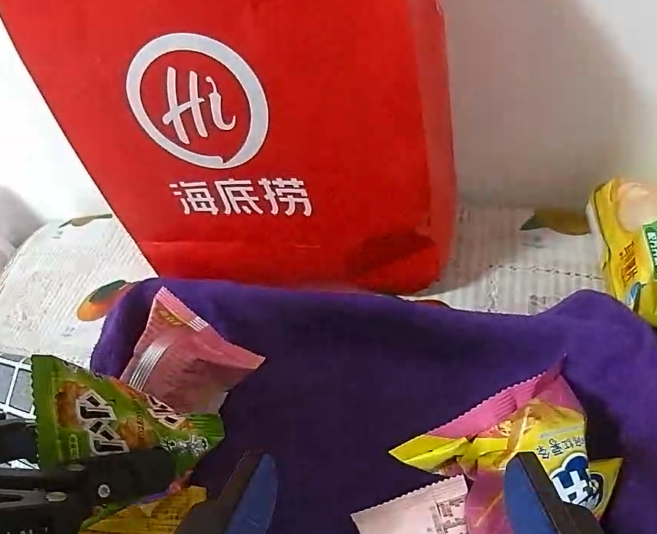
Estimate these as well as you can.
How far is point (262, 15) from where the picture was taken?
About 0.182 m.

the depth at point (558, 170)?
About 0.327 m.

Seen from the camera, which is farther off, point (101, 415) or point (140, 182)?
Point (140, 182).

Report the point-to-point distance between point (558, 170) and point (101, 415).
About 0.339 m.

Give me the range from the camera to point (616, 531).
About 0.151 m.

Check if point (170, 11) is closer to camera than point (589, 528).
No.

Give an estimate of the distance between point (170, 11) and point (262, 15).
About 0.046 m.

